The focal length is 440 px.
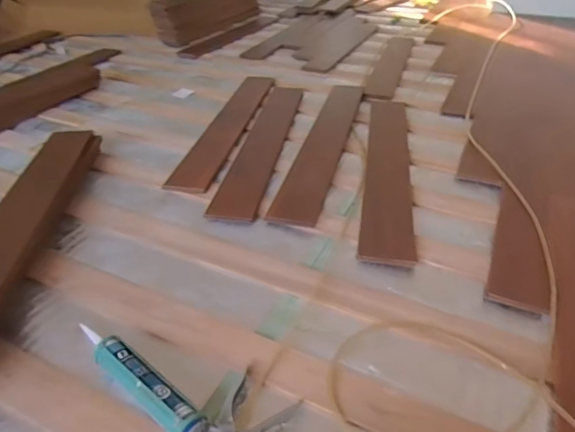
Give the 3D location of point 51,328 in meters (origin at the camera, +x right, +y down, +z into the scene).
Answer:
(-0.446, 0.213, 0.827)

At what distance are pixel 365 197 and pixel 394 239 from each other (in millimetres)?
176

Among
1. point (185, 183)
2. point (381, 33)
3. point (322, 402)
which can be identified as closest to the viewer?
point (322, 402)

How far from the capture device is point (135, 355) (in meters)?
0.738

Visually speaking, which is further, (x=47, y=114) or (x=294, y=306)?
(x=47, y=114)

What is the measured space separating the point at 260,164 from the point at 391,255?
50.2 centimetres

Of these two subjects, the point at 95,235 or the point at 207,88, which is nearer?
the point at 95,235

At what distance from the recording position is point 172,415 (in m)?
0.636

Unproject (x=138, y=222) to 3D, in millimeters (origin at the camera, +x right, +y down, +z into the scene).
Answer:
(-364, 15, 1070)

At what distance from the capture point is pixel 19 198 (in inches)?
42.99

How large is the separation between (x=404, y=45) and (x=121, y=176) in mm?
1684

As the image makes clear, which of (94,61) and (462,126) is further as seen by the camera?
(94,61)

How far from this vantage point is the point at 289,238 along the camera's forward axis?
1.027m

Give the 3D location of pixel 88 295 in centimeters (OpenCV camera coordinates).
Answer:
(-39.8, 16.0, 87.9)

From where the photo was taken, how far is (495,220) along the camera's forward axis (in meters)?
1.064

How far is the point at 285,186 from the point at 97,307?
0.563 meters

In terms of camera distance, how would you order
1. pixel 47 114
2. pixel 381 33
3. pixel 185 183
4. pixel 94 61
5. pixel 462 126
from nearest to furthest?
1. pixel 185 183
2. pixel 462 126
3. pixel 47 114
4. pixel 94 61
5. pixel 381 33

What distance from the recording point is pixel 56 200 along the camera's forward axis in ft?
3.812

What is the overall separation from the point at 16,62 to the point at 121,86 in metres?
0.751

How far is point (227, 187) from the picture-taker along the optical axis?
1187 millimetres

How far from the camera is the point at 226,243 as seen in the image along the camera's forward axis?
3.297 ft

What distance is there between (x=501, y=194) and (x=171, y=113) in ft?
3.740

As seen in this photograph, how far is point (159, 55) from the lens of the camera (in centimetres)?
217.6
